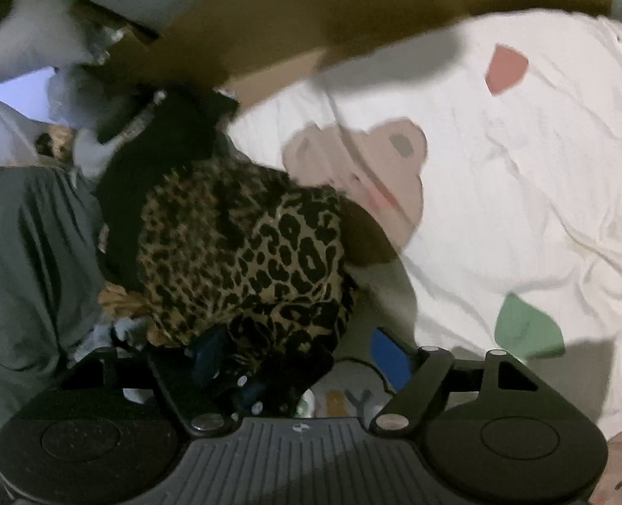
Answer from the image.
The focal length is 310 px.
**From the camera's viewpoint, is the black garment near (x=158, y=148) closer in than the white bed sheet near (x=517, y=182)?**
no

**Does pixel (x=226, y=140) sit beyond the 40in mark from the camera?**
no

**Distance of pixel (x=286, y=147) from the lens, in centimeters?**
about 41.9cm

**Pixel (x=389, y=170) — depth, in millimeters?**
about 328mm

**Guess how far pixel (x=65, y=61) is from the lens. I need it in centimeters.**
about 34.7cm

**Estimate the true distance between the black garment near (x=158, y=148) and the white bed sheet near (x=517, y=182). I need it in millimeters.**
about 493mm

